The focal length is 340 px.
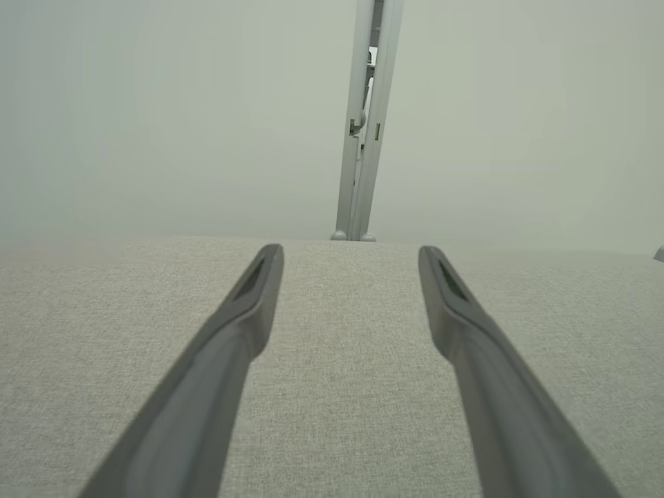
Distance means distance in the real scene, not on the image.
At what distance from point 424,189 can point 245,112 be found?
0.436 meters

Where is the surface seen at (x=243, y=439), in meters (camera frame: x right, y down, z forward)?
(-0.057, 0.124, 0.223)

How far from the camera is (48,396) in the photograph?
0.236 metres

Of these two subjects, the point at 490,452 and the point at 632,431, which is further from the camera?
the point at 632,431

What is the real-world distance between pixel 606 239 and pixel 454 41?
2.382 ft

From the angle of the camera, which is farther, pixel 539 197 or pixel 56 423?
pixel 539 197

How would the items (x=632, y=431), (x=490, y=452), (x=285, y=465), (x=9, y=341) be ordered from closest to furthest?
(x=490, y=452), (x=285, y=465), (x=632, y=431), (x=9, y=341)

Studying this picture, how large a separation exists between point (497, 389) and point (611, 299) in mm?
471

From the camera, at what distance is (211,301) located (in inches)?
13.29

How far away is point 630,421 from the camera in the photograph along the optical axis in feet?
0.839

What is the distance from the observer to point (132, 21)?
0.587 metres

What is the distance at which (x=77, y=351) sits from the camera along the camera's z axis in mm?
272

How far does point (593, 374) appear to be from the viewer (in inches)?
11.55

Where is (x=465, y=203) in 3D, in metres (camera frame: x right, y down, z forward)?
(0.333, -0.116, 0.826)

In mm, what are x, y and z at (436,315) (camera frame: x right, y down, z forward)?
(28, 18, 91)

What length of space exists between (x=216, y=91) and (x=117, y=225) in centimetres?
38.0

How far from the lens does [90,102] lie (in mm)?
643

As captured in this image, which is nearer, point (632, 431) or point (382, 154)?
point (632, 431)

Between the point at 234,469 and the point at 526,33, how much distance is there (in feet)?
2.851

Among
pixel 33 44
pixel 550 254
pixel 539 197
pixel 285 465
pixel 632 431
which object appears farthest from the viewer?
pixel 539 197

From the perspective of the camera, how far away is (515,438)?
0.191 ft

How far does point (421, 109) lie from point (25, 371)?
73.7 cm

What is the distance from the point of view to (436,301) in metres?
0.091
